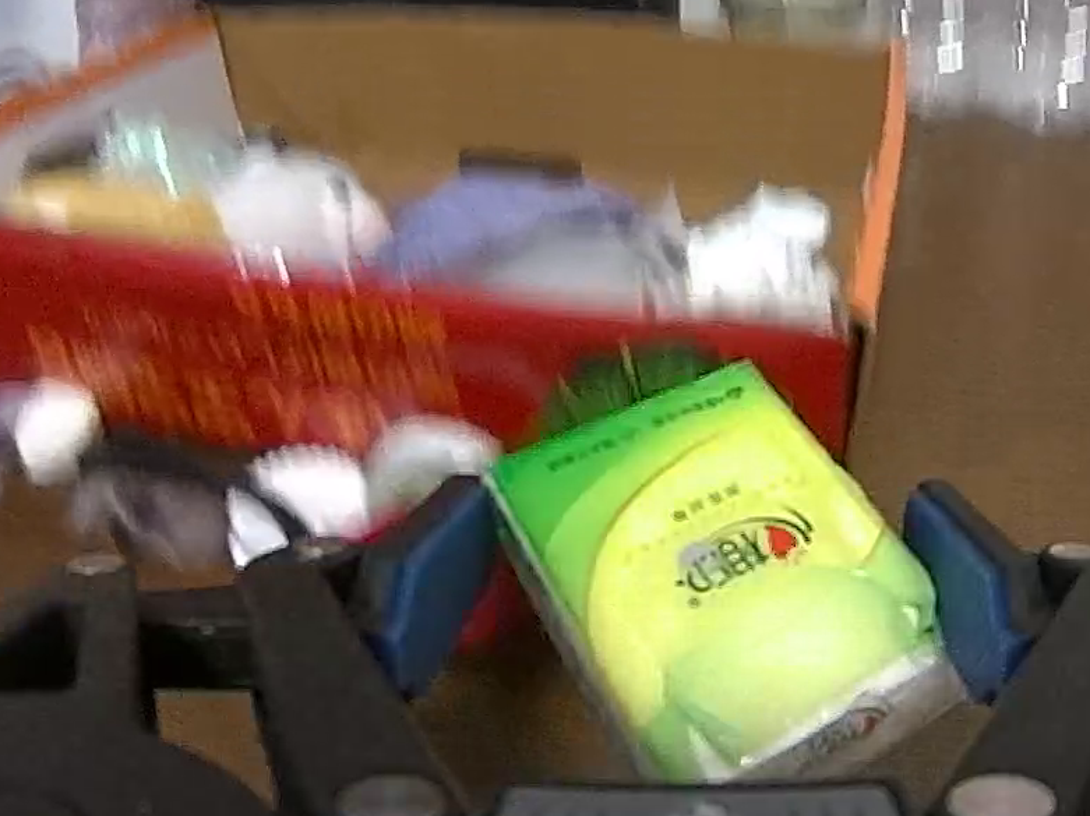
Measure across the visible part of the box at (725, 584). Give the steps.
Actual size ≈ 4.3 cm
Edges: (581, 674), (866, 496)
Size in pixels = √((866 - 581)² + (674 - 496)²) = 336 px
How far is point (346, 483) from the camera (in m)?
0.243
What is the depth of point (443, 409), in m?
0.238
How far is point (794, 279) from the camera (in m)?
0.320
